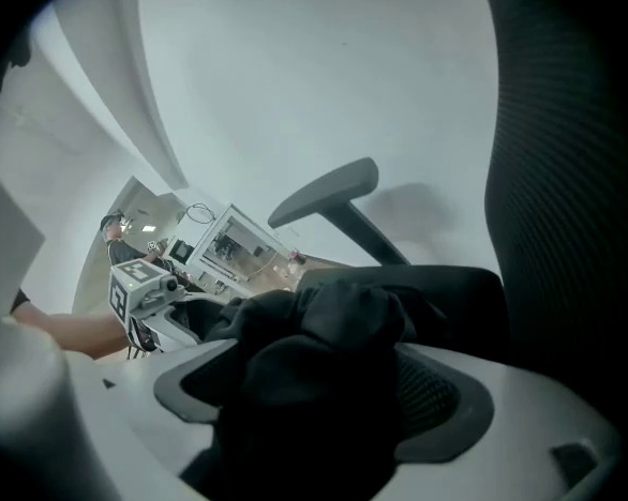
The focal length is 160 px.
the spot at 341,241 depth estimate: 64.5 centimetres
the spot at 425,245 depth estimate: 35.7 centimetres
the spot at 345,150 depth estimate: 27.1 centimetres
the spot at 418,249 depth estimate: 39.2 centimetres
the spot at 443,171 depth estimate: 19.0 centimetres
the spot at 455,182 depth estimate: 18.8 centimetres
